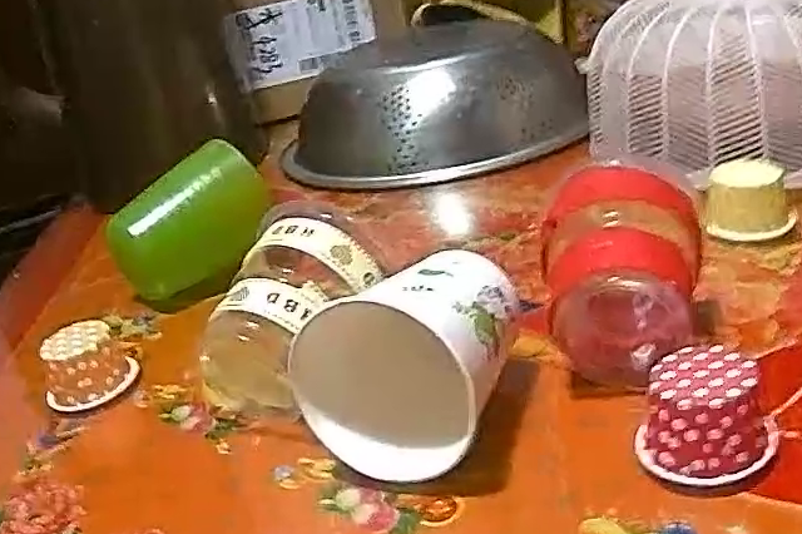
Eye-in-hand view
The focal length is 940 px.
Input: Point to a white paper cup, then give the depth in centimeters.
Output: (404, 360), 32.0 centimetres
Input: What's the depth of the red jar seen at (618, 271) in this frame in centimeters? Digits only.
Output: 33.5
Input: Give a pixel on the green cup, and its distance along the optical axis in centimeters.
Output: (186, 219), 50.8 centimetres
